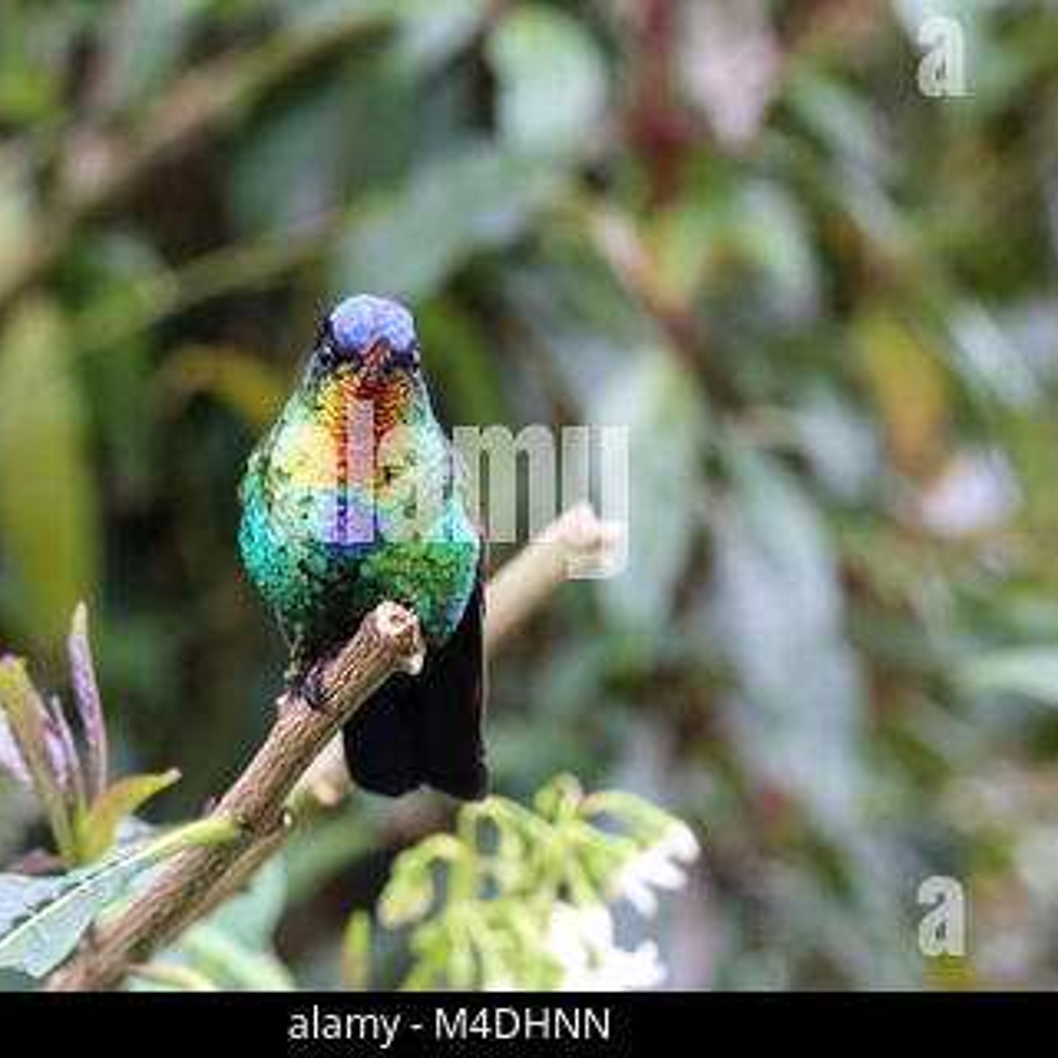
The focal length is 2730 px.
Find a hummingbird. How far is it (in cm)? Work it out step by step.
Position in the image: (371, 547)
Endpoints: (332, 315), (418, 785)
Apparent size = sqrt((418 - 332)^2 + (785 - 315)^2) = 478 px
Actual size: about 7.3 cm
Distance from the camera = focal length * actual size / apparent size = 2730 * 7.3 / 478 = 41.7 cm
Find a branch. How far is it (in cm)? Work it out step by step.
Position in the image: (305, 755)
Endpoints: (47, 986), (583, 504)
Apparent size = sqrt((583 - 47)^2 + (986 - 504)^2) = 721 px
Actual size: about 11.5 cm
Distance from the camera = focal length * actual size / apparent size = 2730 * 11.5 / 721 = 43.5 cm
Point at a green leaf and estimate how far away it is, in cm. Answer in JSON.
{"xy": [18, 920], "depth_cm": 42.2}
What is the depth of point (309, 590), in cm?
43.0
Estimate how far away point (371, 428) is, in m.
0.403
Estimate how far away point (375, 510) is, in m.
0.413
